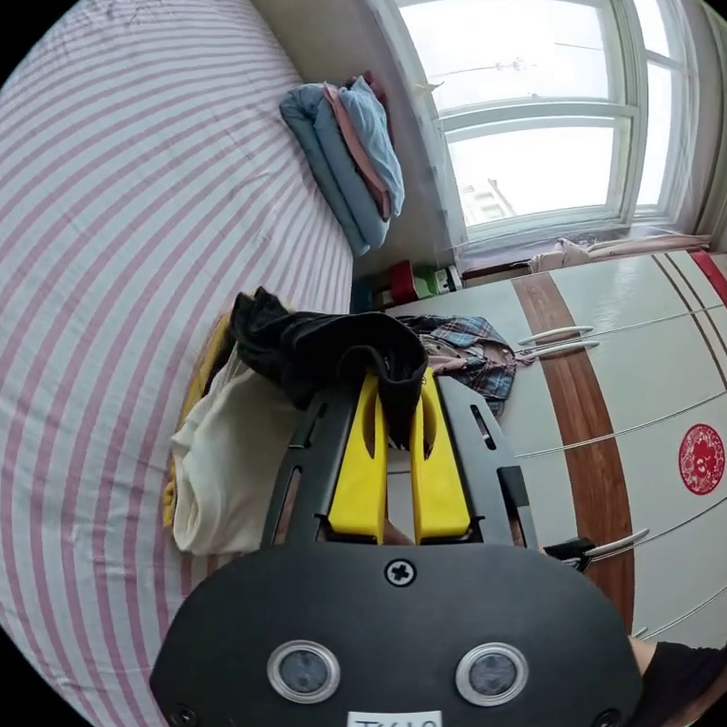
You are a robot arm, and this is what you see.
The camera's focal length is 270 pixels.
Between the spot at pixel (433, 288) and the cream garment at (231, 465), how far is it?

1.626 m

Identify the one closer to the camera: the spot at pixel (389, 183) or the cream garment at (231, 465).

the cream garment at (231, 465)

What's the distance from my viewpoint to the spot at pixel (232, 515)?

0.226 m

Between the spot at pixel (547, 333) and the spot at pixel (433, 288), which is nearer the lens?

the spot at pixel (547, 333)

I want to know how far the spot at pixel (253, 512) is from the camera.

0.248 m

